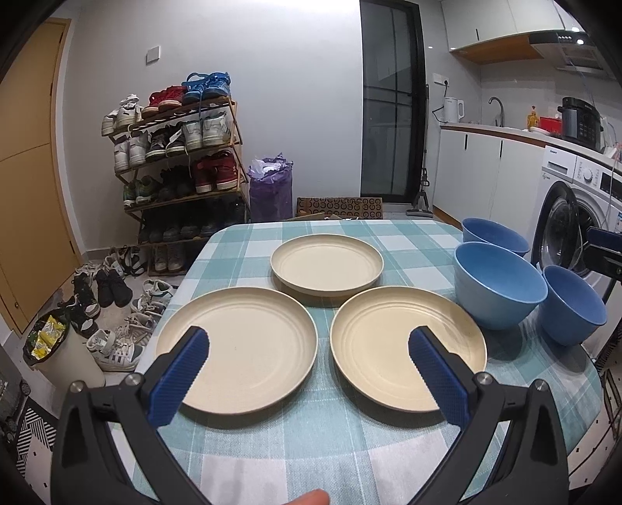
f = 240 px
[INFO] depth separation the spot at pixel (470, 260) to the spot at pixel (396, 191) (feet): 6
